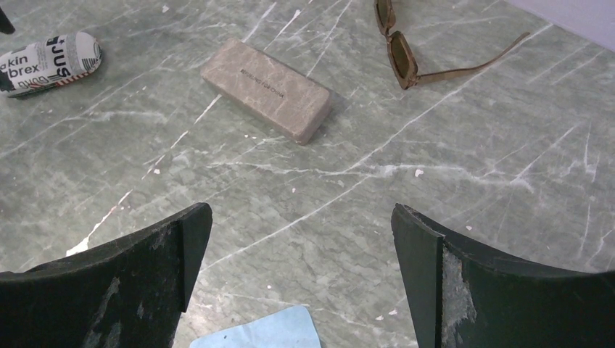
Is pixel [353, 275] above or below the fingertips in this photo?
Below.
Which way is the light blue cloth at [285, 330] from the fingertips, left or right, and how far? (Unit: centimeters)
2.3 centimeters to the left.
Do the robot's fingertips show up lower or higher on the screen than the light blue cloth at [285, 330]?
Higher.
